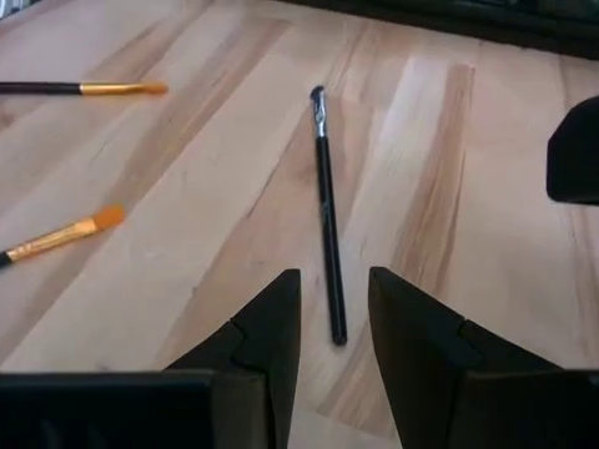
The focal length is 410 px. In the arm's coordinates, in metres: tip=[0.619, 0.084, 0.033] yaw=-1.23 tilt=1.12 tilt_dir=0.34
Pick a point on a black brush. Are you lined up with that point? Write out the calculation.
Black brush: pixel (325, 198)
Going straight down, the gripper lands at: (335, 354)
Gap right in the image ≈ -0.002 m
Gap up in the image ≈ 0.071 m
Image right, in the arm's axes = (cos(yaw), sin(yaw)) = (cos(-1.23), sin(-1.23)) = (0.334, -0.942)
Image up, in the arm's axes = (-sin(yaw), cos(yaw)) = (0.942, 0.334)
Move = gap right × image right + gap up × image up = -0.002 × (0.334, -0.942) + 0.071 × (0.942, 0.334) = (0.066, 0.026) m
Goal = tip + move = (0.619, 0.084) + (0.066, 0.026) = (0.685, 0.110) m
Distance to move = √(0.066² + 0.026²) = 0.071 m
Lined up (within 0.02 m)? 0.071 ≥ 0.02, so no
